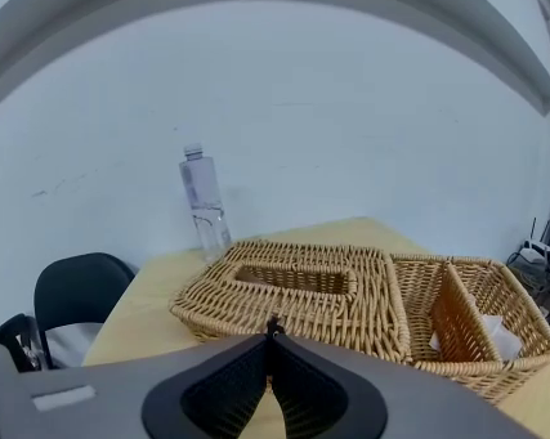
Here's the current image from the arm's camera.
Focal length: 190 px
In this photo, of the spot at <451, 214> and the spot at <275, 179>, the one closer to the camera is the spot at <275, 179>.
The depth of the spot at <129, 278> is 0.371m.
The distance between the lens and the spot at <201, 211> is 0.336m.
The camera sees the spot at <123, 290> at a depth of 0.364m.
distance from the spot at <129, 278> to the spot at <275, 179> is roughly 0.411m
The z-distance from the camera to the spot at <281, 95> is 0.403m.
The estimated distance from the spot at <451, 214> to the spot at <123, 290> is 1.056m.
